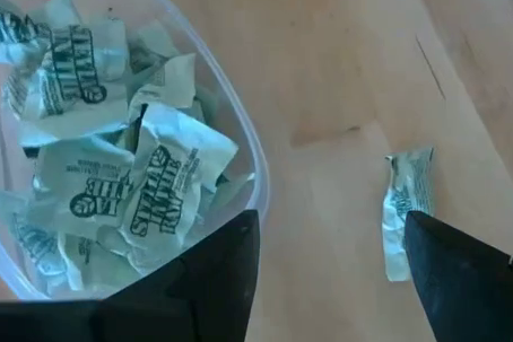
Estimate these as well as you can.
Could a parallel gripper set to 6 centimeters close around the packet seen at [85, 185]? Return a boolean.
true

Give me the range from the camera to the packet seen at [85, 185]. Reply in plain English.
The packet seen at [85, 185] appears at a camera distance of 12.4 centimeters.

